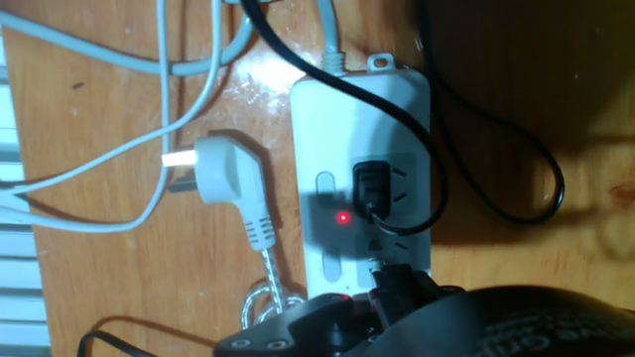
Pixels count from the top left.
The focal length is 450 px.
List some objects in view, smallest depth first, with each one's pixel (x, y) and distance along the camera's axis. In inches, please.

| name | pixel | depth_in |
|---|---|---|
| white cable | [242, 37] | 8.8 |
| black power plug | [371, 178] | 8.8 |
| white power strip | [334, 131] | 8.9 |
| white cable | [332, 62] | 9.0 |
| white power plug | [225, 171] | 9.1 |

